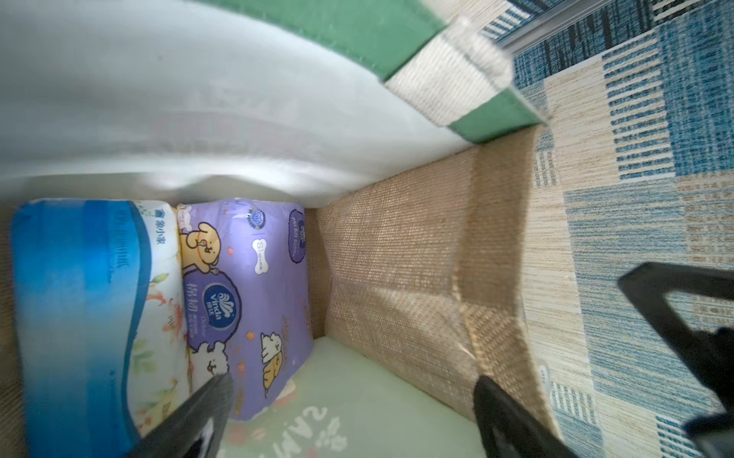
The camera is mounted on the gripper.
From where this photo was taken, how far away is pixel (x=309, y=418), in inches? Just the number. 6.6
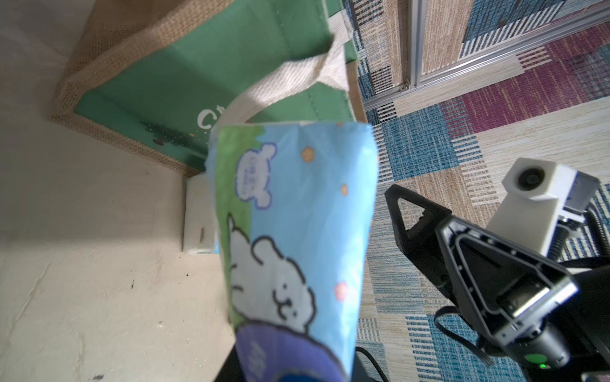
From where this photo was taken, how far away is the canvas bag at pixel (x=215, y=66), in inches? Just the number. 5.4
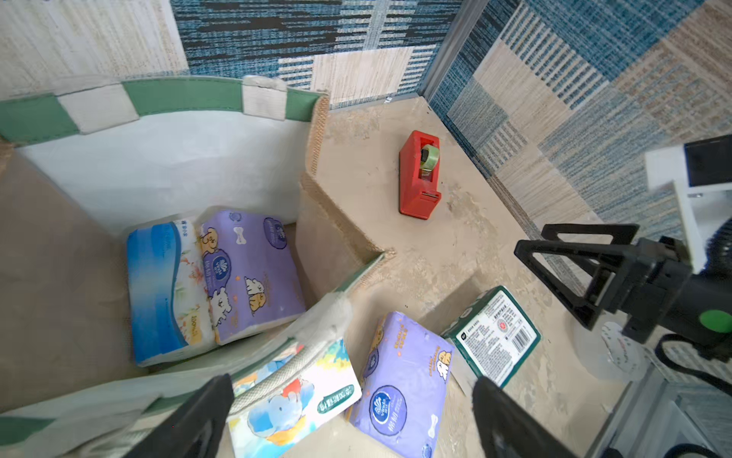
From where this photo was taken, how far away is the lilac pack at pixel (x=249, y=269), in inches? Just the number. 11.2
